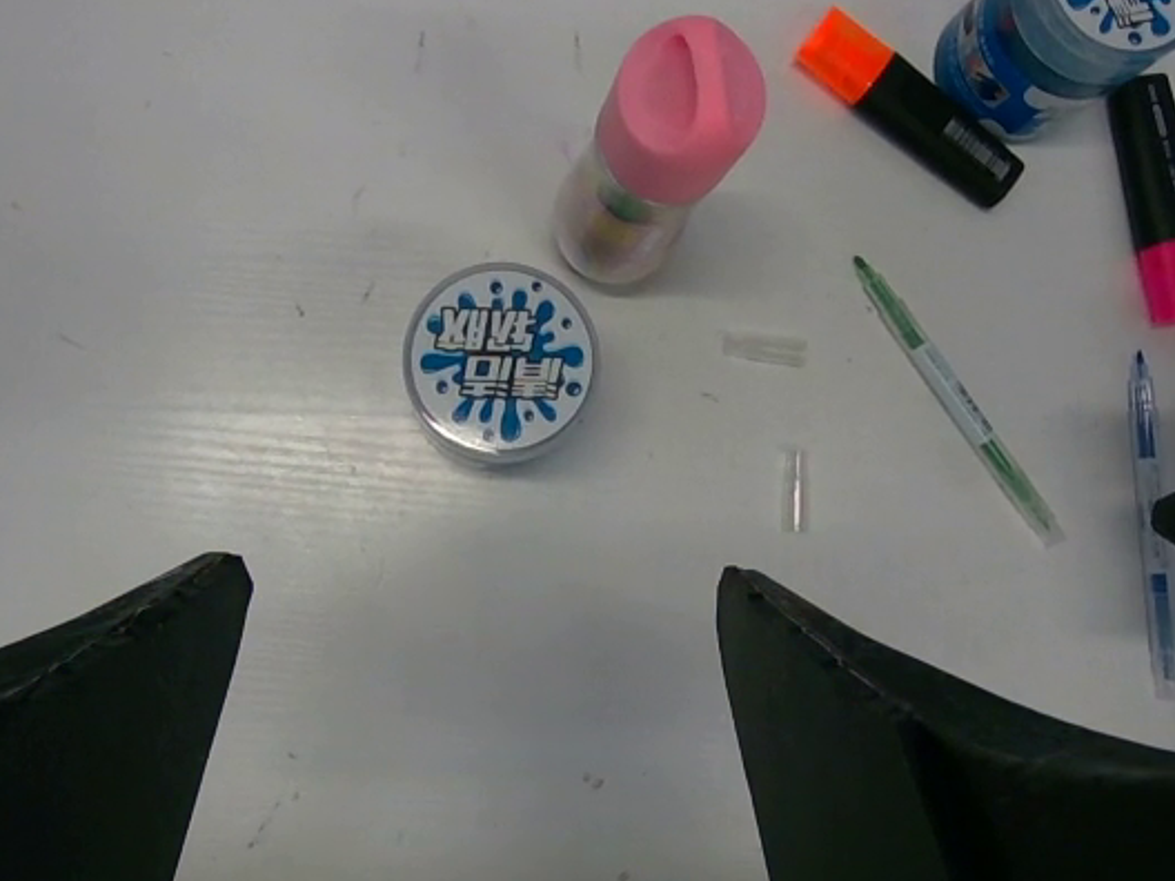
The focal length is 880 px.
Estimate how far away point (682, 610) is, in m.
0.349
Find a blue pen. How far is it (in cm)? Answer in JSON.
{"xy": [1142, 390], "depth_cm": 36.6}
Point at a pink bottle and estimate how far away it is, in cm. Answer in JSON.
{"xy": [682, 112], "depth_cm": 22.7}
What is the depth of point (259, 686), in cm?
33.6
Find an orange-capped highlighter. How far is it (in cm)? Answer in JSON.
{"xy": [846, 56], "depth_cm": 34.9}
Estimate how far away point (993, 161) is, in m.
0.354
